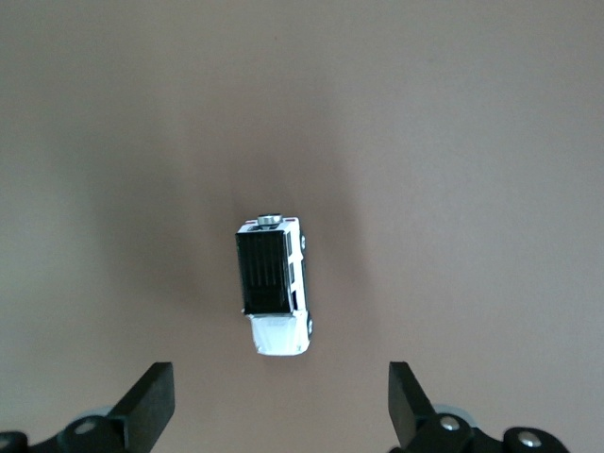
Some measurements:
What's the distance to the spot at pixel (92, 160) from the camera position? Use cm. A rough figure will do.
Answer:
37
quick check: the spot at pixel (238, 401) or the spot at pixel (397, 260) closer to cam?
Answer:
spot at pixel (397, 260)
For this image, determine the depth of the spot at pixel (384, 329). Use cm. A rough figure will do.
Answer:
34
